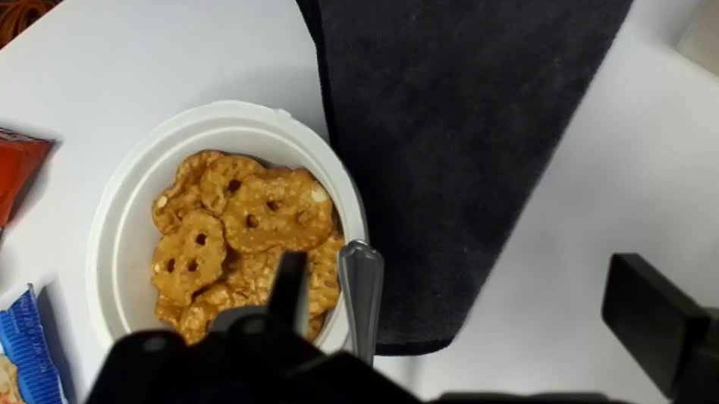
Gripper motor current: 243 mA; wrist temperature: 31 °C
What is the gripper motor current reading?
The gripper motor current is 243 mA.
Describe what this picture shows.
A gripper is over a bowl of thin, pretzel-like snacks on a white surface, with a dark cloth beside it and colourful packets at the left edge.
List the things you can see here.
There is a bowl of brown snacks, a metal utensil handle, a dark cloth, a red packet, a blue packet and black gripper parts.
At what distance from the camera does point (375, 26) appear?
31.7 centimeters
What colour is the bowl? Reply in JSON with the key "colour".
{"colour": "white"}
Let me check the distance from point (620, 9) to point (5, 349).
40.0 centimeters
